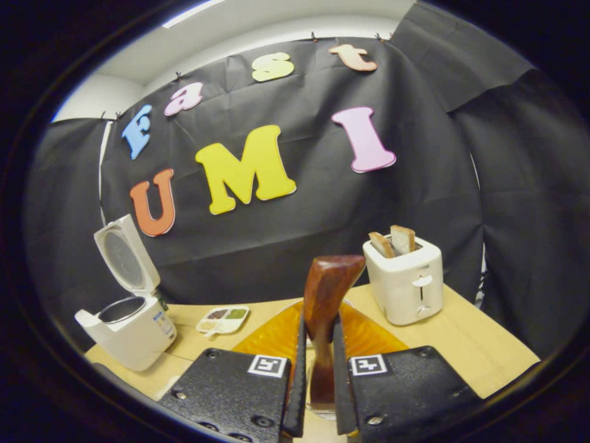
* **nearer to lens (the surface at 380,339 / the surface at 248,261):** the surface at 380,339
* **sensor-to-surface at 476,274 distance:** 60.7 centimeters
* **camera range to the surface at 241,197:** 72.6 centimeters
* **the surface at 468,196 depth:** 57.9 centimeters
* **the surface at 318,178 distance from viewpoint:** 68.3 centimeters
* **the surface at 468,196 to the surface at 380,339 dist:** 85.9 centimeters
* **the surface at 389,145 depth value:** 63.6 centimeters
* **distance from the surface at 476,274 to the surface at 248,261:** 105.1 centimeters
